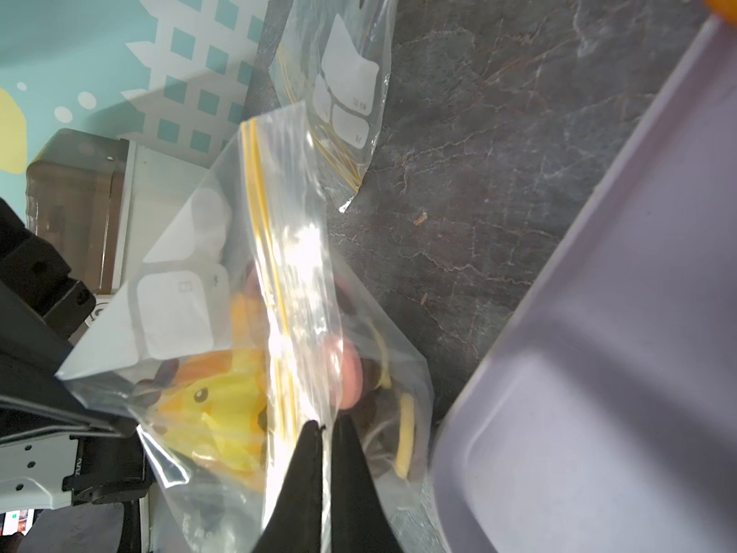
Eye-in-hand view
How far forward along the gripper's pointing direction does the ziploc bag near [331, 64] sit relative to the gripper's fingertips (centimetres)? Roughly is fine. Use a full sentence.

Counting only the direction the gripper points, the ziploc bag near [331, 64] is ahead of the jaw tips by 16 centimetres.

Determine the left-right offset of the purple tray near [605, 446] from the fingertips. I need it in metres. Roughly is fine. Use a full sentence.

I need to move sideways to line up with the purple tray near [605, 446], and the move is 0.09 metres right.

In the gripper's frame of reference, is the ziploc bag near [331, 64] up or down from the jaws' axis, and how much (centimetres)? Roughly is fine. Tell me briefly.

The gripper should go 11 centimetres up.

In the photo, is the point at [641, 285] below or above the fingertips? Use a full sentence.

In the photo, the point at [641, 285] is above the fingertips.

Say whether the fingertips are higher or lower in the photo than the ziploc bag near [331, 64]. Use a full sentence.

In the photo, the fingertips appear lower than the ziploc bag near [331, 64].

